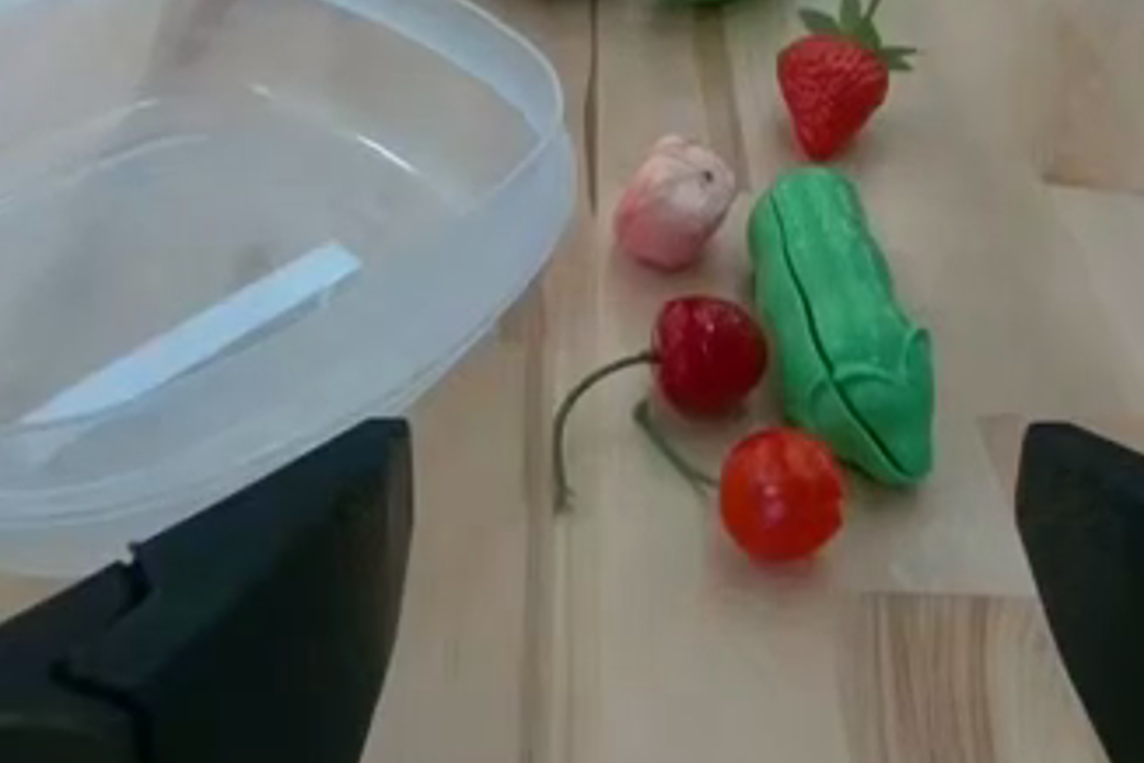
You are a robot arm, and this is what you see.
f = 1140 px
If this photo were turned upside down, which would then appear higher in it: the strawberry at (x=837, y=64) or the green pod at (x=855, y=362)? the green pod
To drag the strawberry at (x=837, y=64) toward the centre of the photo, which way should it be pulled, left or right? left
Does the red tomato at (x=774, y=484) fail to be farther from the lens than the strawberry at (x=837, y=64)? yes
